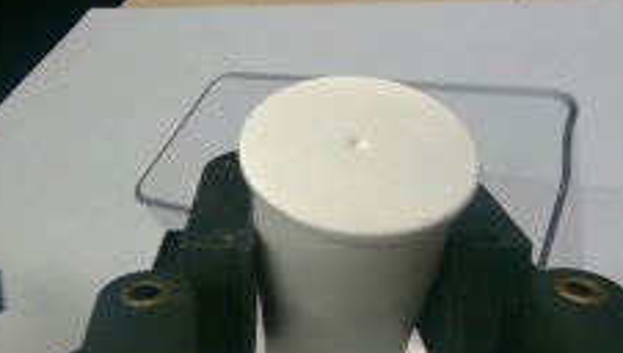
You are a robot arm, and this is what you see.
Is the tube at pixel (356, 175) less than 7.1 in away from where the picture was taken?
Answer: yep
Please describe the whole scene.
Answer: A plain white, cup-like object is positioned between two dark gripper jaws, with its flat round end facing the camera. Behind it is a pale surface marked with a dark outline, and the upper left corner of the view is dark.
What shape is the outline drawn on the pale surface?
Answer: It is a four-sided outline with rounded corners.
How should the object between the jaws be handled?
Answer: Hold it with gentle, even pressure on its sides so it isn't crushed or dropped.
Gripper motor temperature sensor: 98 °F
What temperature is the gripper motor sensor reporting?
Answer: The gripper motor sensor is reporting 98 °F.
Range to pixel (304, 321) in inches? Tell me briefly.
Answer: Roughly 3.3 in.
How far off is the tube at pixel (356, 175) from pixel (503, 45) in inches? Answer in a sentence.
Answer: The distance is about 11.1 in.
